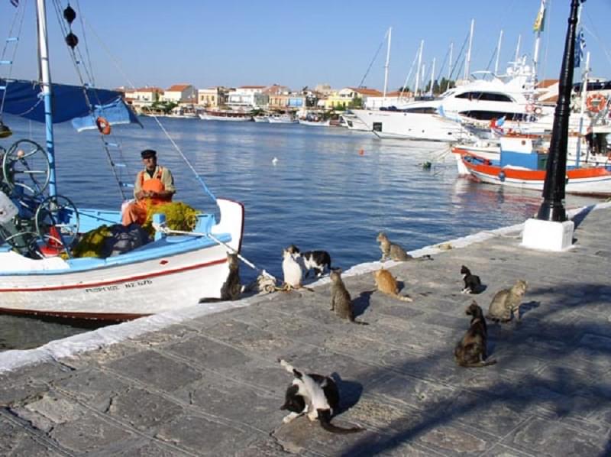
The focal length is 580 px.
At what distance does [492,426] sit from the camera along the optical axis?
4.09 meters

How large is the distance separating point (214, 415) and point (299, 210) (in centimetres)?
2003

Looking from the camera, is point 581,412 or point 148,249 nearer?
point 581,412

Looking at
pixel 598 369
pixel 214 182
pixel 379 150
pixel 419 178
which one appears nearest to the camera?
pixel 598 369

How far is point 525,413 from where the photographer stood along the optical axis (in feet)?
14.1

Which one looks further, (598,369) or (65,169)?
(65,169)

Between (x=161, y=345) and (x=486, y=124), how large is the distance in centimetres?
6513

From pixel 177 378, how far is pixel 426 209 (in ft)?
74.6

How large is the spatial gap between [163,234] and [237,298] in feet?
7.74

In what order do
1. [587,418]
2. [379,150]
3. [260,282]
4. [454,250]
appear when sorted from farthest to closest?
[379,150] > [454,250] > [260,282] > [587,418]

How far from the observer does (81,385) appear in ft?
14.3

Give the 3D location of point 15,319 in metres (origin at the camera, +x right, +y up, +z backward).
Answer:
(-5.01, -1.56, -10.02)

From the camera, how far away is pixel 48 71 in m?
11.0

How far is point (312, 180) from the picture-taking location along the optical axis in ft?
114

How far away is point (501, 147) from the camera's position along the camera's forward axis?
3562 cm

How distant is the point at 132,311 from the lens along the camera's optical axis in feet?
31.8

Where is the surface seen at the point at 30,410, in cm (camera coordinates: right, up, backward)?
(-189, -125, -399)

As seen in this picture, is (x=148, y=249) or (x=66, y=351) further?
(x=148, y=249)

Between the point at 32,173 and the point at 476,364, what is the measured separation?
8.10 meters

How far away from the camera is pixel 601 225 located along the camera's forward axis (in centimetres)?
1340

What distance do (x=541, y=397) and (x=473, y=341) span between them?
738 mm

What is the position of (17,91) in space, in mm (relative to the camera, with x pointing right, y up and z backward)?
(-5396, 2566, -10859)

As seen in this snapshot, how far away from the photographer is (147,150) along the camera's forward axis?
10188 mm
